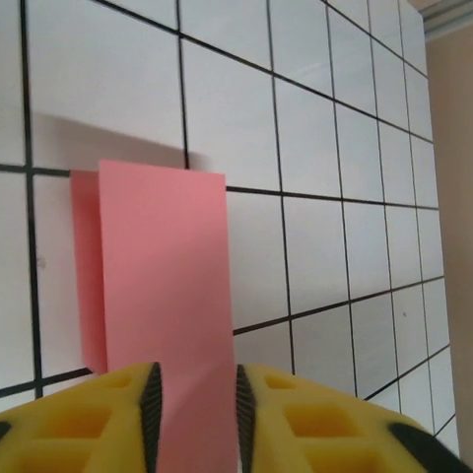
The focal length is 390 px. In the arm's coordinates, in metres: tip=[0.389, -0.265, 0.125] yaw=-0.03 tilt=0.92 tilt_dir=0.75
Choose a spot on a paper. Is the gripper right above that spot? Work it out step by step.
Paper: at (163, 216)
Going straight down, the gripper lands at: (25, 337)
Gap right in the picture ≈ 0.062 m
Gap up in the picture ≈ 0.062 m
Picture right, in the arm's axes = (cos(yaw), sin(yaw)) = (cos(-0.03), sin(-0.03)) = (1.000, -0.030)
Picture up, in the arm's axes = (-sin(yaw), cos(yaw)) = (0.030, 1.000)
Move = gap right × picture right + gap up × picture up = 0.062 × (1.000, -0.030) + 0.062 × (0.030, 1.000) = (0.064, 0.060) m
New position = tip + move = (0.389, -0.265) + (0.064, 0.060) = (0.453, -0.205) m
Distance to move = √(0.064² + 0.060²) = 0.088 m
Lined up (within 0.02 m)? 0.088 ≥ 0.02, so no
